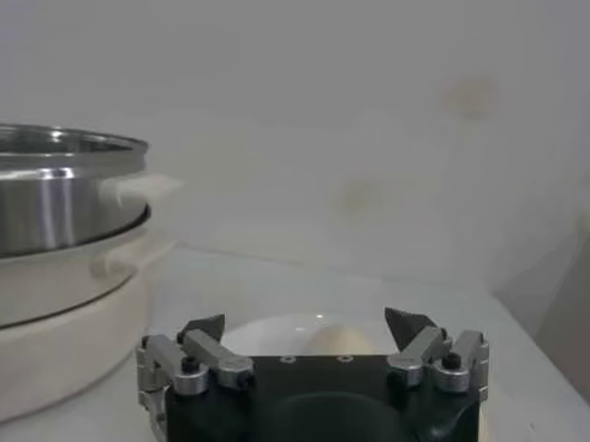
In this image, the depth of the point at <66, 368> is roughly 0.33 m.
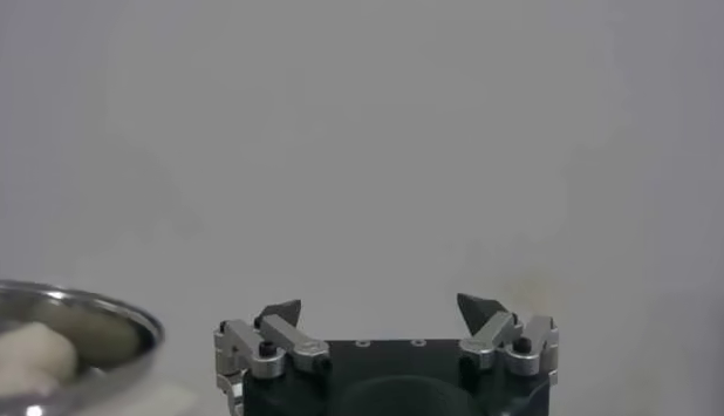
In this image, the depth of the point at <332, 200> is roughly 0.60 m.
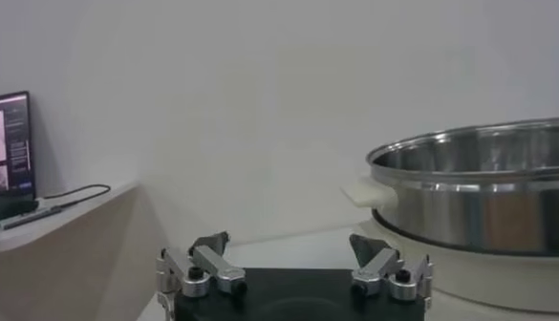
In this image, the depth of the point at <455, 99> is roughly 0.70 m.
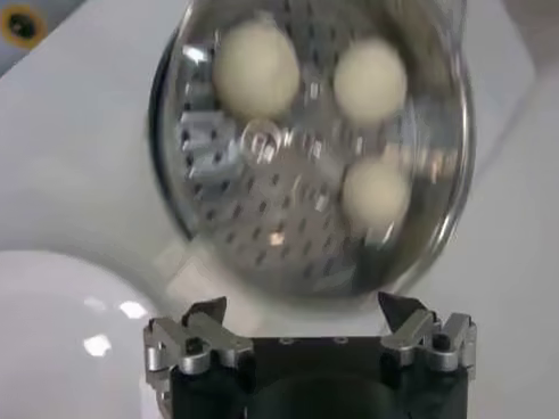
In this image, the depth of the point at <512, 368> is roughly 0.45 m.
